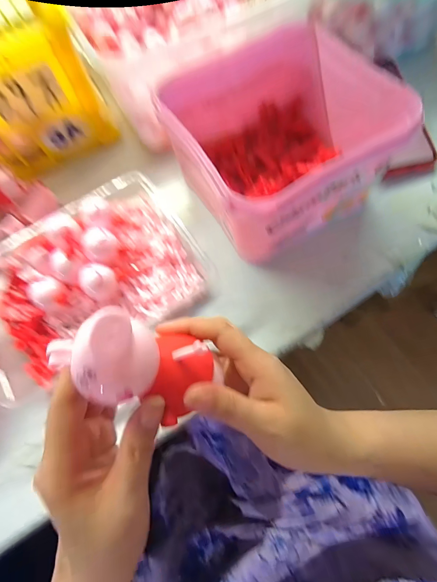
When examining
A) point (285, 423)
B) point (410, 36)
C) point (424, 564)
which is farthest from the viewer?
point (410, 36)

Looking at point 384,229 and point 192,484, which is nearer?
point 384,229

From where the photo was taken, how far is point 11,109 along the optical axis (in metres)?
0.351

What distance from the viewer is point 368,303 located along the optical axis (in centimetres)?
96.4

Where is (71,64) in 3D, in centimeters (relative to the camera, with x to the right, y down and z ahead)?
(-17.0, -26.1, 34.7)

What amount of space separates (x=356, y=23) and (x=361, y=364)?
879 millimetres

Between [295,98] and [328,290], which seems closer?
[328,290]

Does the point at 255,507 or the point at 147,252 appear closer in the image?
the point at 147,252

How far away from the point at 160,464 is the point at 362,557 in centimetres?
37.3

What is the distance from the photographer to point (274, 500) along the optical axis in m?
0.349

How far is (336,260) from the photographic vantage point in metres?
0.333

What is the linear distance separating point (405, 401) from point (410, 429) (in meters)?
0.833

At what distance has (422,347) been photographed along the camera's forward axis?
1.017 m

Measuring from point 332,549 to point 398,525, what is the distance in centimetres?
9.5

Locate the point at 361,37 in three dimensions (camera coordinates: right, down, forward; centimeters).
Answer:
(19.5, -34.6, 41.1)

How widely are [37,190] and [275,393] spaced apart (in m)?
0.373

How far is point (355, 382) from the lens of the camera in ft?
3.239

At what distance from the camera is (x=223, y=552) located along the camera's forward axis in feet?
1.257

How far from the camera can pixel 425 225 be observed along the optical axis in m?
0.336

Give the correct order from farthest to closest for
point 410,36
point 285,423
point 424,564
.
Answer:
point 410,36, point 424,564, point 285,423

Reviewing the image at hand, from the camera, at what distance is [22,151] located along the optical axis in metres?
0.397

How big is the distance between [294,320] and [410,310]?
896mm

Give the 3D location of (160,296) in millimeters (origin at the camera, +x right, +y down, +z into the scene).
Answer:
(-59, 5, 307)
